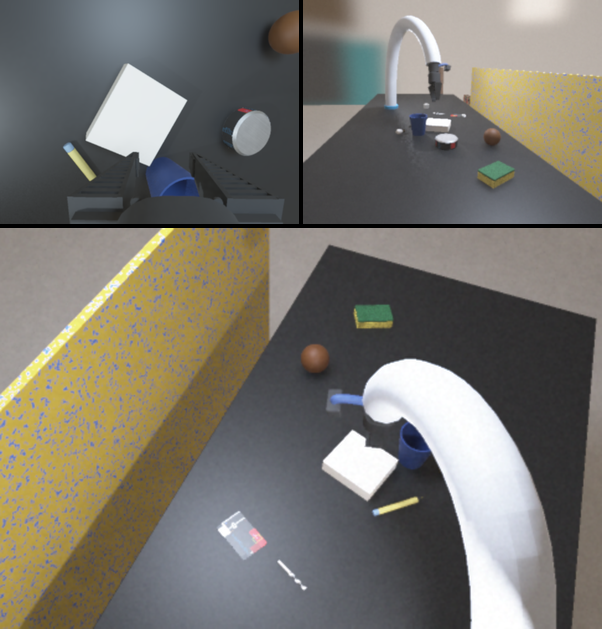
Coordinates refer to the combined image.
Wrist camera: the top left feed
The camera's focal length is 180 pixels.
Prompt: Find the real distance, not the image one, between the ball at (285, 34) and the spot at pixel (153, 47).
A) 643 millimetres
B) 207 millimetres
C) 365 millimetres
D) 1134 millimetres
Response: B) 207 millimetres

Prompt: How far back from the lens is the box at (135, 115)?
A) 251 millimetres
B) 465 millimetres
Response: A) 251 millimetres

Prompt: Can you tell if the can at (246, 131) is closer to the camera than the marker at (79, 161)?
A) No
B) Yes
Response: A) No

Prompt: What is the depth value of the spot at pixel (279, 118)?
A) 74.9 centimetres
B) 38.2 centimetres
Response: B) 38.2 centimetres

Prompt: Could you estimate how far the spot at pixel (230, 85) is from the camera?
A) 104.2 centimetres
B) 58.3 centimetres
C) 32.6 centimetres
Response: C) 32.6 centimetres

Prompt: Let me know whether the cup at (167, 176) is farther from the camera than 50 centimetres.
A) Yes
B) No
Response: B) No

